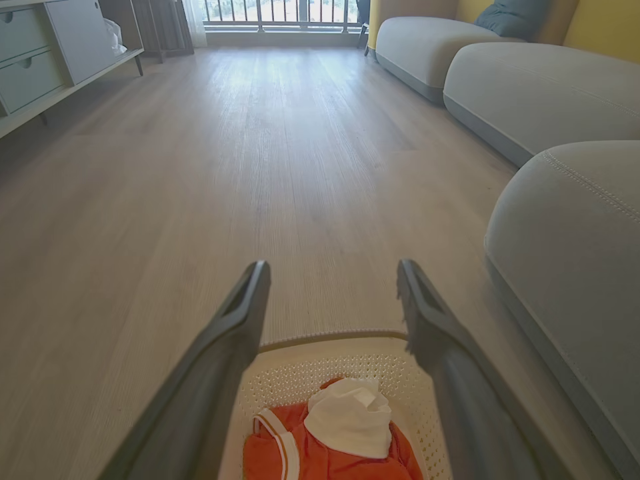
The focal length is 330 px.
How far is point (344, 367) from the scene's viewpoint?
494 mm

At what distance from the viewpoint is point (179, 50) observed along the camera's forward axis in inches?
117.53

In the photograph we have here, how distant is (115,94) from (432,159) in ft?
6.290

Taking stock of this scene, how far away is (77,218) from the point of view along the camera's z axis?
0.984 meters

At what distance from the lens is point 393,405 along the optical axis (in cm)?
51.7

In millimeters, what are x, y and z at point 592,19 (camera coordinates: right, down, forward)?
(1237, -1010, 1316)

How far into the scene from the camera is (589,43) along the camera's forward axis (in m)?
1.331

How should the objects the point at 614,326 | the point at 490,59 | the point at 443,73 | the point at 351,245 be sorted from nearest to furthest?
1. the point at 614,326
2. the point at 351,245
3. the point at 490,59
4. the point at 443,73

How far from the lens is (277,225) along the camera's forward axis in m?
0.933

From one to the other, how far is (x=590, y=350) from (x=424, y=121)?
142.9cm

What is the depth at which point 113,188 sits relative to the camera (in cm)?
111.5

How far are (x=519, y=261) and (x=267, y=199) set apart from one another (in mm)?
727

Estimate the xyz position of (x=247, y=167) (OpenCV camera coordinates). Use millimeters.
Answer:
(-265, -265, 1211)

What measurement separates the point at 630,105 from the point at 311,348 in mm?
962

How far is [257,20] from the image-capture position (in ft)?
11.135

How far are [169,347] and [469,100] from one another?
1460mm

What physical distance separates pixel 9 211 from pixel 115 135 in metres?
0.604

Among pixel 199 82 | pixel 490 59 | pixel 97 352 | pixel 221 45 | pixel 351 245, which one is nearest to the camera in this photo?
pixel 97 352

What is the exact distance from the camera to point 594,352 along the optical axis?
0.407 meters

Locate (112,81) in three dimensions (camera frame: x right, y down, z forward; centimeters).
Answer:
(-140.6, -107.7, 223.3)

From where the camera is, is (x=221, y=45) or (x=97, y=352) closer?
(x=97, y=352)

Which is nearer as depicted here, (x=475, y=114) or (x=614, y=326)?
(x=614, y=326)

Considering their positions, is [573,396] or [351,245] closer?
[573,396]
